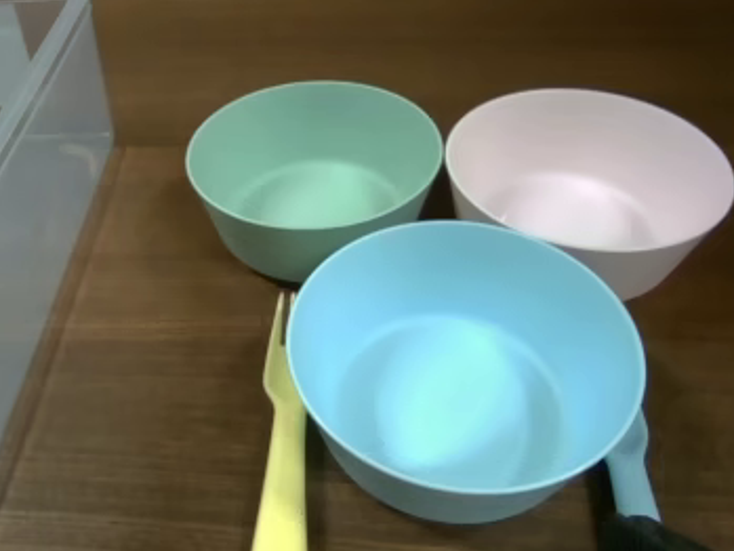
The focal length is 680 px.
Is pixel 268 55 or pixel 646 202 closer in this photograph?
pixel 646 202

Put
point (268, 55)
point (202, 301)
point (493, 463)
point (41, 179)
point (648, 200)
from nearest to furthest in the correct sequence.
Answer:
point (493, 463), point (41, 179), point (202, 301), point (648, 200), point (268, 55)

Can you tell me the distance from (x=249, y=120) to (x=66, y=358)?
155 millimetres

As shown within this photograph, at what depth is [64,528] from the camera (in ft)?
0.758

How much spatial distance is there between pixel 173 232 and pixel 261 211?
47 mm

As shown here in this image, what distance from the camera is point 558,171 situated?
37.4cm

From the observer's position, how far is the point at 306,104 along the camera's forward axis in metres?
0.367

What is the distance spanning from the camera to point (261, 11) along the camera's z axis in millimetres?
535

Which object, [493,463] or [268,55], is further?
[268,55]

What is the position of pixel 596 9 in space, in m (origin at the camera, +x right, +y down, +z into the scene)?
(0.168, -0.197, 0.532)

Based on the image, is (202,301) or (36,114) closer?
(36,114)

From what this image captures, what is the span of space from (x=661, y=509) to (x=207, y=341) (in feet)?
0.611

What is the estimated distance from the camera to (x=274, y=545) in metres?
0.222

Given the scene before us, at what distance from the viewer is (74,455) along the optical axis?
0.252 metres

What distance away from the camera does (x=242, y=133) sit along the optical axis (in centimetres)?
35.8

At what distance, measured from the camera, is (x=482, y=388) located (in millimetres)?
276

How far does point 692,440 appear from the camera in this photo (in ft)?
0.876

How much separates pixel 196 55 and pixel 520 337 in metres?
0.326

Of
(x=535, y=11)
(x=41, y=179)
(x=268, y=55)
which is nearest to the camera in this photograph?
(x=41, y=179)

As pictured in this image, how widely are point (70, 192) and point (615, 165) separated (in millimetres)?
275

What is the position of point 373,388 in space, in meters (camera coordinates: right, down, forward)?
(0.002, 0.045, 0.272)

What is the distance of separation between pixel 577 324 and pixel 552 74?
25.1cm

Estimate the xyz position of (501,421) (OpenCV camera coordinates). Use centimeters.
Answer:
(5.0, 5.6, 26.6)
